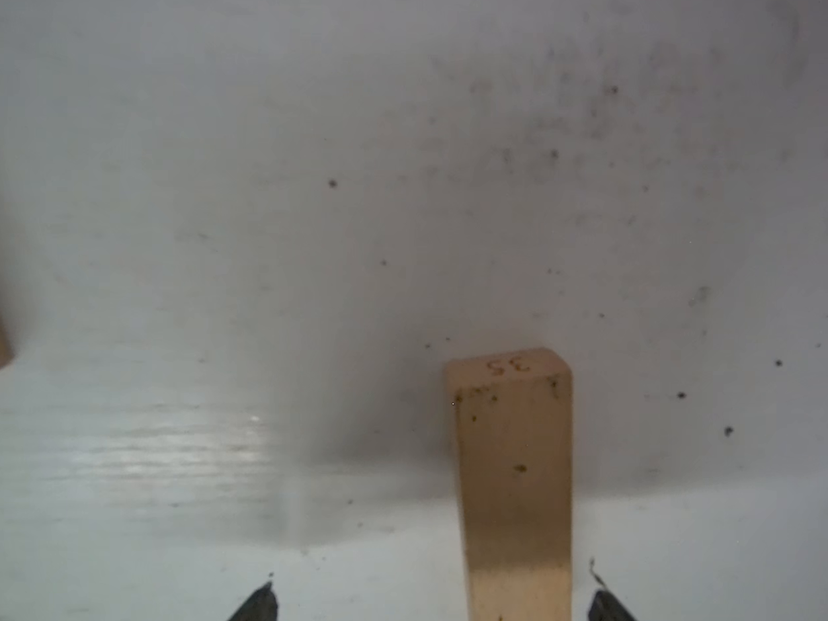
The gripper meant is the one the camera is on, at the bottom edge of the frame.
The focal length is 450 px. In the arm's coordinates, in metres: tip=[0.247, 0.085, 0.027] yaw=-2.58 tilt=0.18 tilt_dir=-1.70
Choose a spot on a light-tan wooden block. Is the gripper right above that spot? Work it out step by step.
Light-tan wooden block: at (508, 391)
Spot straight below the gripper: (418, 547)
Error right in the picture ≈ 0.016 m
Error up in the picture ≈ 0.046 m
Picture right, in the arm's axes = (cos(yaw), sin(yaw)) = (cos(-2.58), sin(-2.58)) = (-0.846, -0.533)
Picture up, in the arm's axes = (-sin(yaw), cos(yaw)) = (0.533, -0.846)
Move = error right * picture right + error up * picture up = 0.016 * (-0.846, -0.533) + 0.046 * (0.533, -0.846) = (0.011, -0.047) m
Target = tip + move = (0.247, 0.085) + (0.011, -0.047) = (0.258, 0.038) m
Distance to move = sqrt(0.011^2 + (-0.047)^2) = 0.048 m
Lined up (within 0.02 m)? 0.048 >= 0.02, so no
